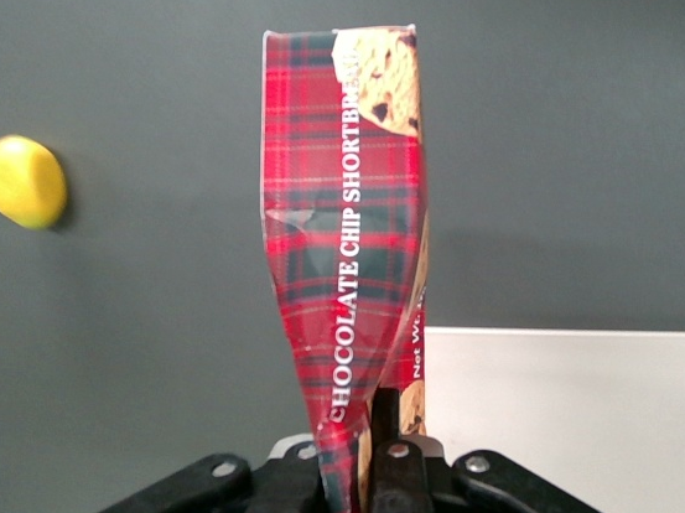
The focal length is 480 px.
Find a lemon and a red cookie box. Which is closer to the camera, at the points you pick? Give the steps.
Lemon: pixel (27, 182), depth: about 43.9 cm
Red cookie box: pixel (349, 259), depth: about 10.2 cm
Comparison: 10.2 < 43.9
Closer to the camera: red cookie box
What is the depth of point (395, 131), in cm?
10.9
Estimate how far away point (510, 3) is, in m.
0.426
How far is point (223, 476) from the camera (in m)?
0.105
